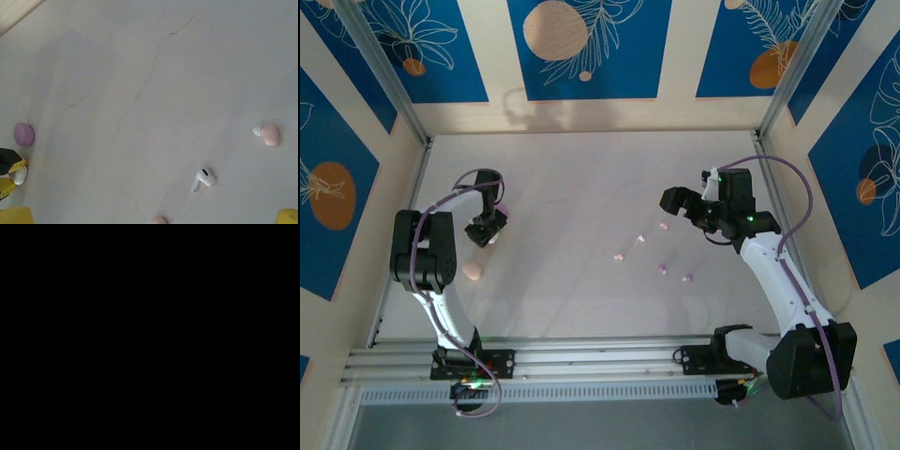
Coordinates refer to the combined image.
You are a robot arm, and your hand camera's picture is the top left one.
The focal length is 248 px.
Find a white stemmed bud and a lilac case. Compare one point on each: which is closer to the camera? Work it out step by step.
White stemmed bud: at (203, 178), depth ~ 27.8 cm
Lilac case: at (23, 134), depth ~ 52.2 cm
Compare the depths: 27.8 < 52.2
Answer: white stemmed bud
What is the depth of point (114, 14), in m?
0.43
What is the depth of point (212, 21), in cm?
30.7
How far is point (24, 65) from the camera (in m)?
0.62
